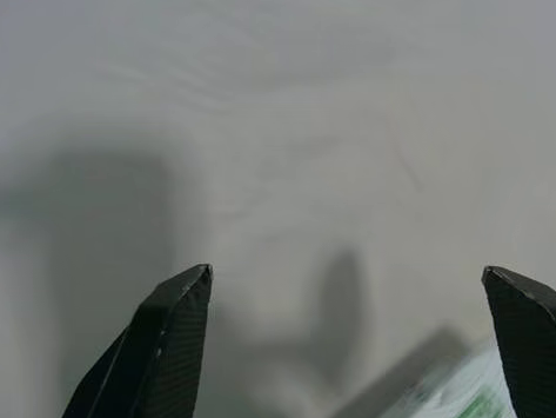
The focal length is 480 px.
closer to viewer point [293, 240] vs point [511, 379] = point [511, 379]
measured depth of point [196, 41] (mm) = 228
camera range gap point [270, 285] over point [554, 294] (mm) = 94
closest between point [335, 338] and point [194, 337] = point [194, 337]
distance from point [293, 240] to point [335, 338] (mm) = 41
